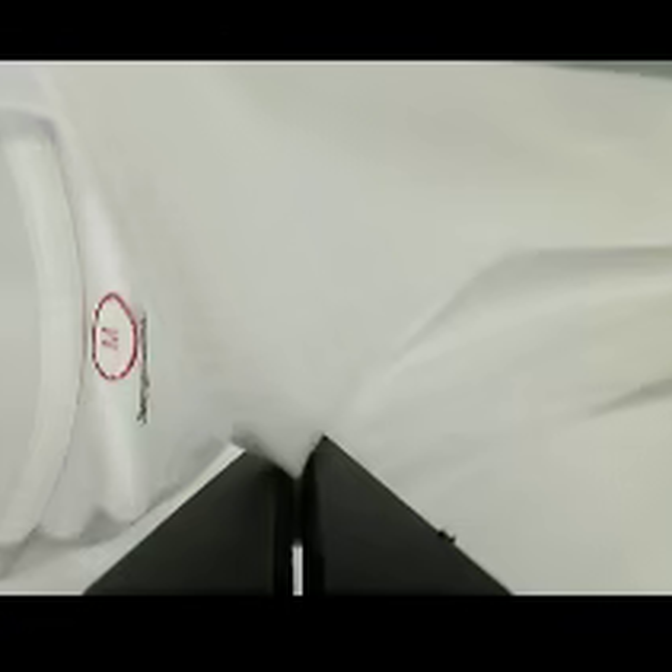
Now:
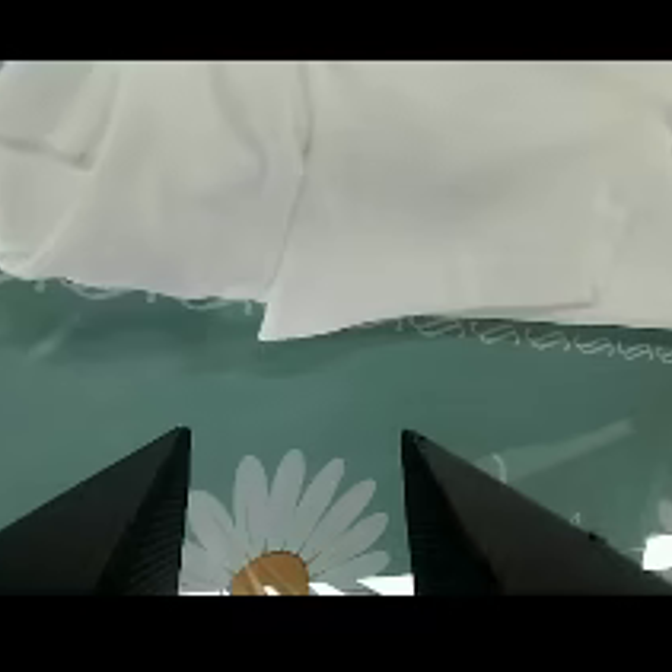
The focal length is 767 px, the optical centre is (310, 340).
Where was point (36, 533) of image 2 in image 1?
on the gripper
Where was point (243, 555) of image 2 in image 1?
out of view
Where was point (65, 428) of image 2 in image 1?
out of view
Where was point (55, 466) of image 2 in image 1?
out of view
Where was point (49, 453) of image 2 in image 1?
out of view
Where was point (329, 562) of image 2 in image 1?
out of view
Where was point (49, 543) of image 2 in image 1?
on the gripper
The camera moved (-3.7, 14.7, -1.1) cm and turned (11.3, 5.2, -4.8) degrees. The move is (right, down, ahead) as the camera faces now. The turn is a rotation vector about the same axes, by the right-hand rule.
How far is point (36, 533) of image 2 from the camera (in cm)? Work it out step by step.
In image 1: it moves with the camera, so can't triangulate
Depth by eye: about 7.8 cm
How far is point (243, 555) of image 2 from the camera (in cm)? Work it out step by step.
In image 1: out of view, so can't triangulate
Depth by eye: about 28.6 cm
